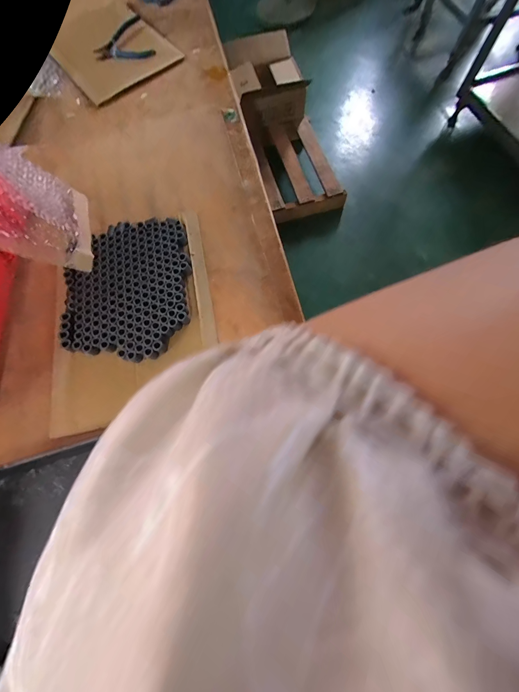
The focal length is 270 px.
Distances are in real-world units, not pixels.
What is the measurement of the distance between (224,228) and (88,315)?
25.2 centimetres

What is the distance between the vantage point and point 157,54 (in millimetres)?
633

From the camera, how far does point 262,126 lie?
1.37 meters

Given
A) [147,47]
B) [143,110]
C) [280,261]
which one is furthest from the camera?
[147,47]

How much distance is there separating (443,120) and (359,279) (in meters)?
1.03

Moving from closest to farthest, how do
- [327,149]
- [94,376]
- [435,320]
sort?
[435,320] → [94,376] → [327,149]

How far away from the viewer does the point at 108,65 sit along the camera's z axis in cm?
62.3

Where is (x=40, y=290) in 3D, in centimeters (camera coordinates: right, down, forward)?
(-35.1, -8.9, 43.2)

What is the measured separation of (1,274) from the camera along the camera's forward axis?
0.41 meters

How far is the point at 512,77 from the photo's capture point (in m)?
1.10

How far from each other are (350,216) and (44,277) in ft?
4.31

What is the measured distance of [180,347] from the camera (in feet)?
1.27

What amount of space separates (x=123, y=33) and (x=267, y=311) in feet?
2.79

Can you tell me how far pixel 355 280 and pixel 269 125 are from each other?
0.94 metres

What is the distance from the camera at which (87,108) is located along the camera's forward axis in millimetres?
589

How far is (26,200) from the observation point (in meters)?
0.37

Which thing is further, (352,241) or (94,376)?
(352,241)

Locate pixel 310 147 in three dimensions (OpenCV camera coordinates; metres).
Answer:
(0.280, -1.080, 1.438)

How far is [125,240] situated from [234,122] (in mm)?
365

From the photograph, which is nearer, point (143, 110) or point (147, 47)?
point (143, 110)

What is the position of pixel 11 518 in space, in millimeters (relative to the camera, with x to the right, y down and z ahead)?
(-305, 211, 335)

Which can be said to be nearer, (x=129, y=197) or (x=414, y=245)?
(x=129, y=197)

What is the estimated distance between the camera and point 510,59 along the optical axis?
1.31 meters
